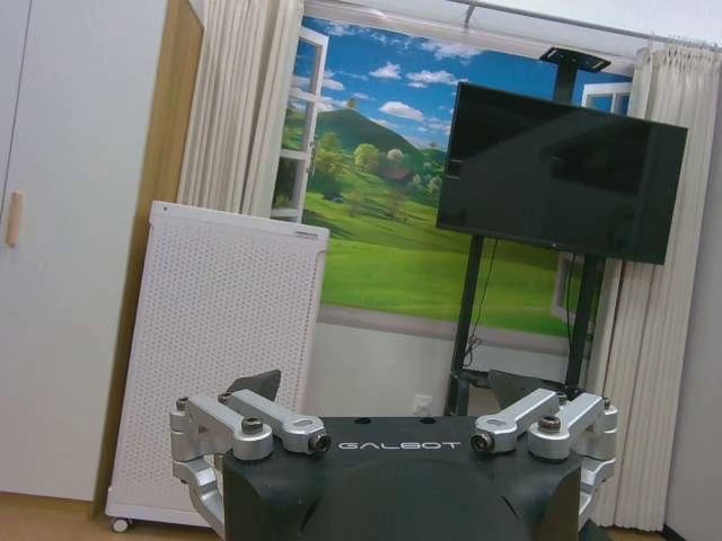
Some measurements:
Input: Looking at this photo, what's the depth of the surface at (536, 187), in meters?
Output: 1.718
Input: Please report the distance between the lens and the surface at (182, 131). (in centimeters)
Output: 169.1
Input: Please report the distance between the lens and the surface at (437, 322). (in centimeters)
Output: 197.6
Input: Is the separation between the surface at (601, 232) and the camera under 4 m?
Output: yep
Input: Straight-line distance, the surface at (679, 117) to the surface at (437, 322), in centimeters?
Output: 135.6
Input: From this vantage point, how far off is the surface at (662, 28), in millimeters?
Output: 1933
